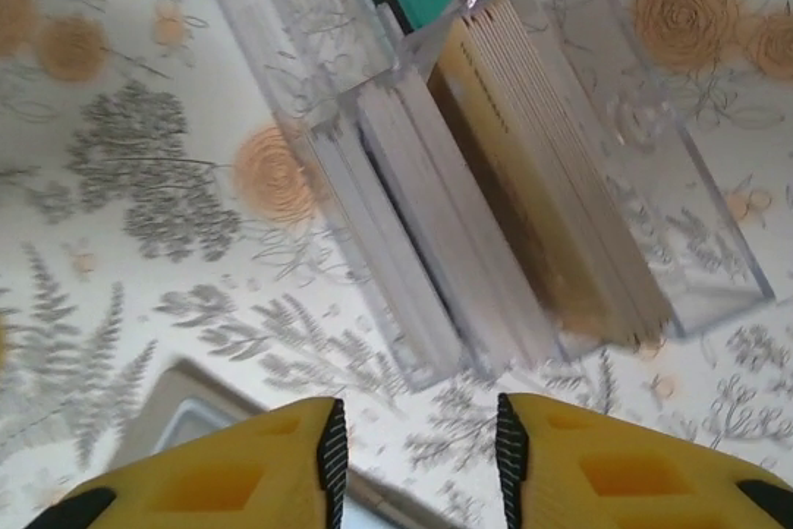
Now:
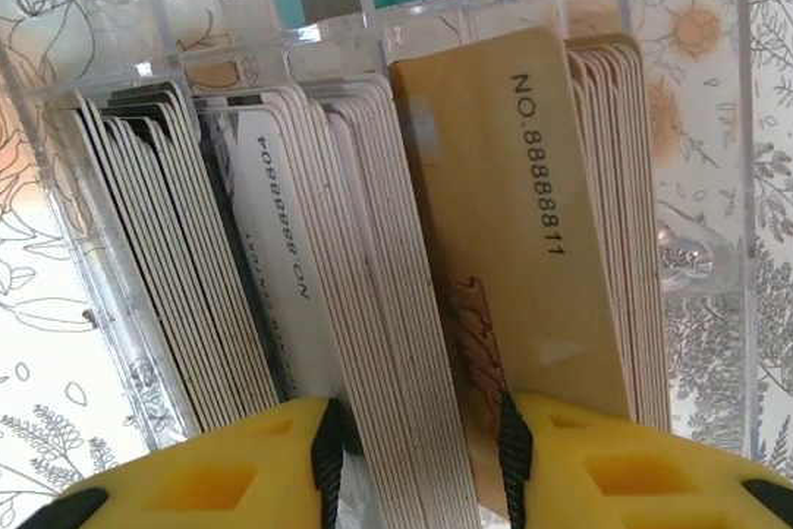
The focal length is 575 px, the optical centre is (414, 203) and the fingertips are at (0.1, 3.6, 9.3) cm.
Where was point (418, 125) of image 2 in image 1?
[452, 87]
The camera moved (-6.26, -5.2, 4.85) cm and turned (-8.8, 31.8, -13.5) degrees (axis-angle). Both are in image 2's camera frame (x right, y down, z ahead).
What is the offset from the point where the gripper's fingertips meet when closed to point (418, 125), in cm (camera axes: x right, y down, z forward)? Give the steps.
Match in image 1: (452, 87)
Lens distortion: small
Without the rotation = (452, 87) rotated by (8.8, -31.8, 13.5) degrees = (149, -58)
Shift in x = 149 − 418 = -269 px
Pixels from centre = 149 − 414 = -265 px
Depth = (focal length × move right − pixels from centre × move ahead) ÷ shift = (575 × (-6.26) − (-265) × 4.85) ÷ (-269) = (-3599.5 − (-1285.25)) ÷ (-269) = -2314.25 ÷ (-269) = 8.6 cm
Right of the camera = (x − centre x) × depth ÷ focal length = (418 − 414) × 8.6 ÷ 575 = 0.1 cm
Down from the camera = (y − centre y) × depth ÷ focal length = (125 − 203) × 8.6 ÷ 575 = -1.2 cm
Offset = (right, down, depth) − fingertips = (0.1, -1.2, 8.6) − (0.1, 3.6, 9.3) = (0.0, -4.8, -0.7) cm
Between the fingers? no
